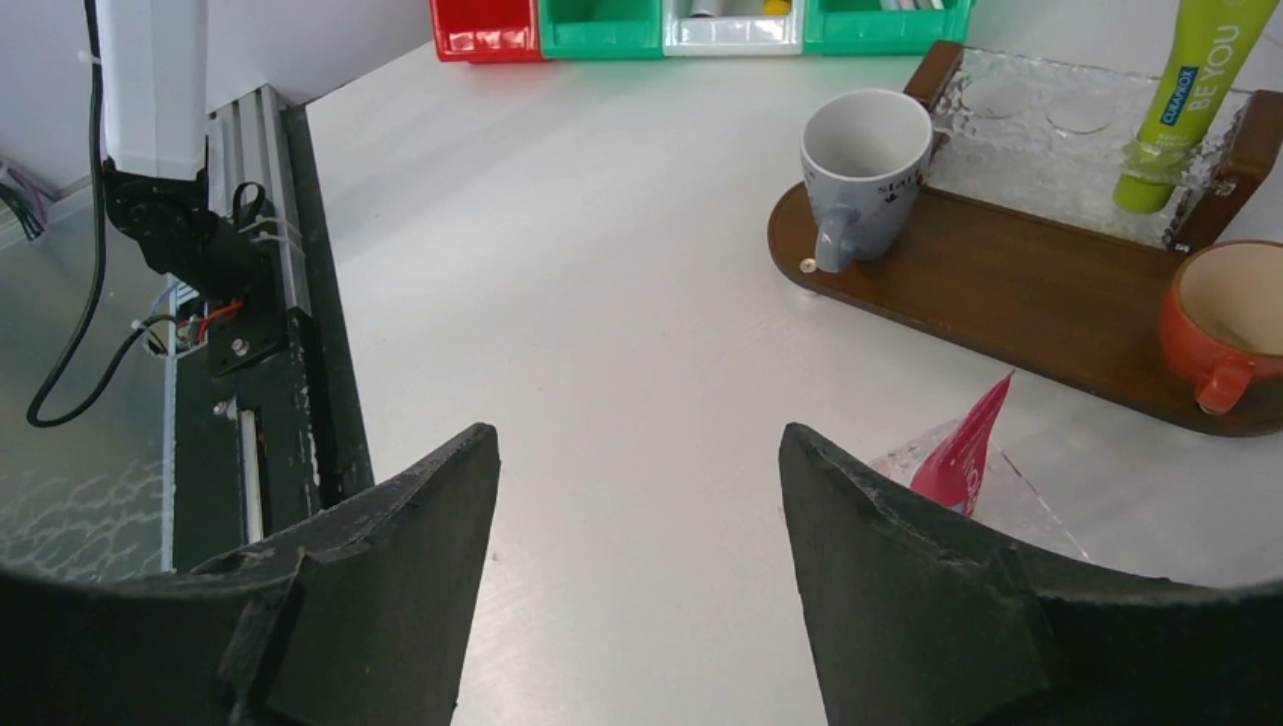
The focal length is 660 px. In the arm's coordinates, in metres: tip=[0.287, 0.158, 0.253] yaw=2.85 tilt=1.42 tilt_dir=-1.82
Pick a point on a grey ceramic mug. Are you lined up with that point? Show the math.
Grey ceramic mug: at (866, 136)
Where the gripper would land if lowered straight down: (763, 609)
Offset right in the picture ≈ 0.091 m
Offset up in the picture ≈ 0.242 m
Picture right, in the arm's axes = (cos(yaw), sin(yaw)) = (cos(2.85), sin(2.85)) = (-0.958, 0.287)
Picture up, in the arm's axes = (-sin(yaw), cos(yaw)) = (-0.287, -0.958)
Move = offset right × picture right + offset up × picture up = 0.091 × (-0.958, 0.287) + 0.242 × (-0.287, -0.958) = (-0.157, -0.206) m
Target = tip + move = (0.287, 0.158) + (-0.157, -0.206) = (0.130, -0.048) m
Distance to move = √((-0.157)² + (-0.206)²) = 0.259 m
Lined up (within 0.02 m)? 0.259 ≥ 0.02, so no
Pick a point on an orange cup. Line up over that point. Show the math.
Orange cup: at (1223, 303)
Where the gripper would land if lowered straight down: (763, 609)
Offset right in the picture ≈ 0.236 m
Offset up in the picture ≈ 0.119 m
Picture right, in the arm's axes = (cos(yaw), sin(yaw)) = (cos(2.85), sin(2.85)) = (-0.958, 0.287)
Picture up, in the arm's axes = (-sin(yaw), cos(yaw)) = (-0.287, -0.958)
Move = offset right × picture right + offset up × picture up = 0.236 × (-0.958, 0.287) + 0.119 × (-0.287, -0.958) = (-0.260, -0.046) m
Target = tip + move = (0.287, 0.158) + (-0.260, -0.046) = (0.027, 0.112) m
Distance to move = √((-0.260)² + (-0.046)²) = 0.264 m
Lined up before moving (within 0.02 m)? 0.264 ≥ 0.02, so no
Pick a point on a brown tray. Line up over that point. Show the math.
Brown tray: at (1035, 291)
Where the gripper would land if lowered straight down: (763, 609)
Offset right in the picture ≈ 0.176 m
Offset up in the picture ≈ 0.166 m
Picture right, in the arm's axes = (cos(yaw), sin(yaw)) = (cos(2.85), sin(2.85)) = (-0.958, 0.287)
Picture up, in the arm's axes = (-sin(yaw), cos(yaw)) = (-0.287, -0.958)
Move = offset right × picture right + offset up × picture up = 0.176 × (-0.958, 0.287) + 0.166 × (-0.287, -0.958) = (-0.216, -0.109) m
Target = tip + move = (0.287, 0.158) + (-0.216, -0.109) = (0.071, 0.049) m
Distance to move = √((-0.216)² + (-0.109)²) = 0.242 m
Lined up before moving (within 0.02 m)? 0.242 ≥ 0.02, so no
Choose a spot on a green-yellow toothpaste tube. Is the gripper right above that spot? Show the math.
Green-yellow toothpaste tube: at (1205, 53)
Where the gripper would land if lowered straight down: (763, 609)
Offset right in the picture ≈ 0.253 m
Offset up in the picture ≈ 0.236 m
Picture right, in the arm's axes = (cos(yaw), sin(yaw)) = (cos(2.85), sin(2.85)) = (-0.958, 0.287)
Picture up, in the arm's axes = (-sin(yaw), cos(yaw)) = (-0.287, -0.958)
Move = offset right × picture right + offset up × picture up = 0.253 × (-0.958, 0.287) + 0.236 × (-0.287, -0.958) = (-0.310, -0.153) m
Target = tip + move = (0.287, 0.158) + (-0.310, -0.153) = (-0.023, 0.005) m
Distance to move = √((-0.310)² + (-0.153)²) = 0.346 m
Lined up (within 0.02 m)? 0.346 ≥ 0.02, so no
